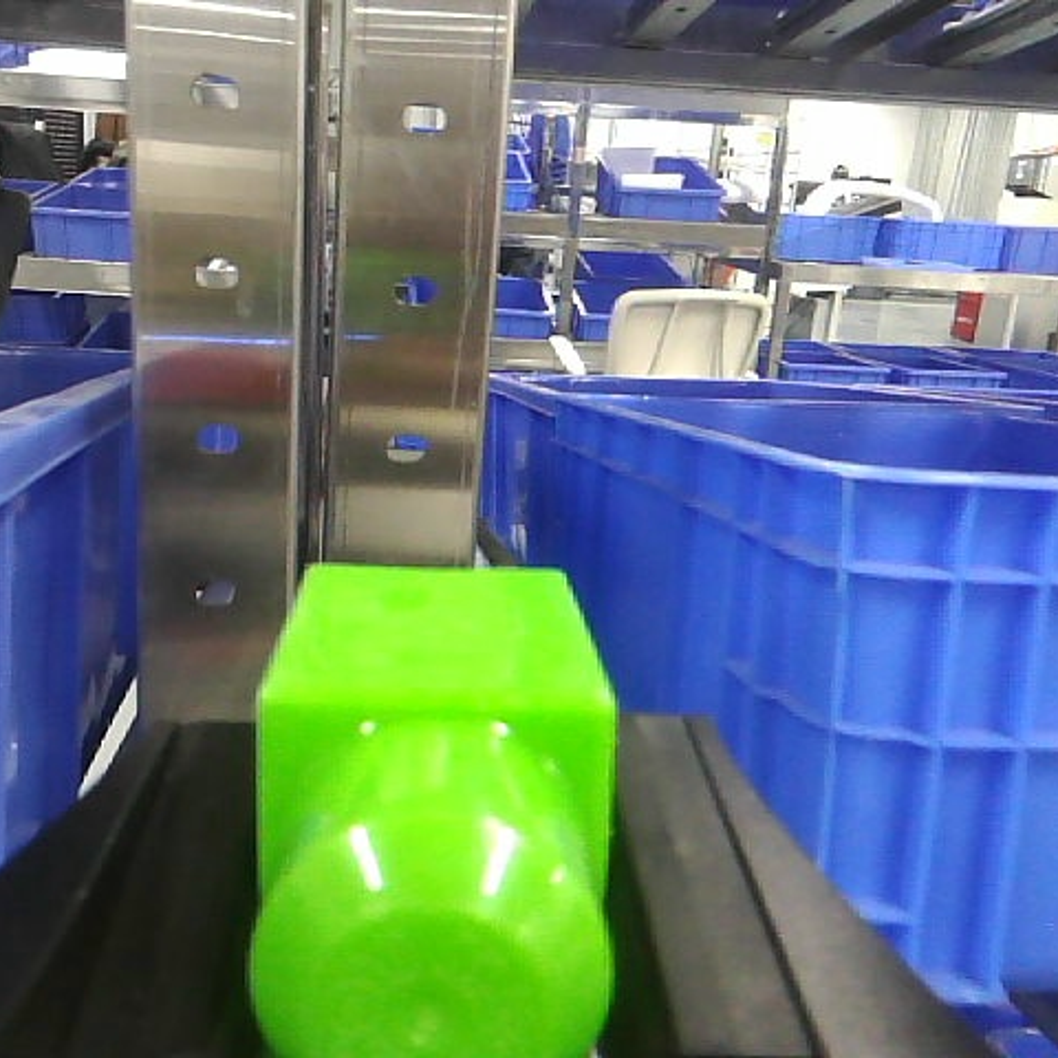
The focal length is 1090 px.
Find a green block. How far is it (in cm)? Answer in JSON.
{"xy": [437, 847], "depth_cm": 7.9}
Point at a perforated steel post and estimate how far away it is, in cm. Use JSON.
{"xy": [382, 364], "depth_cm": 31.5}
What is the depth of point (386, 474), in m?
0.323
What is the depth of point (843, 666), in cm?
32.5
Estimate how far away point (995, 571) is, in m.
0.315
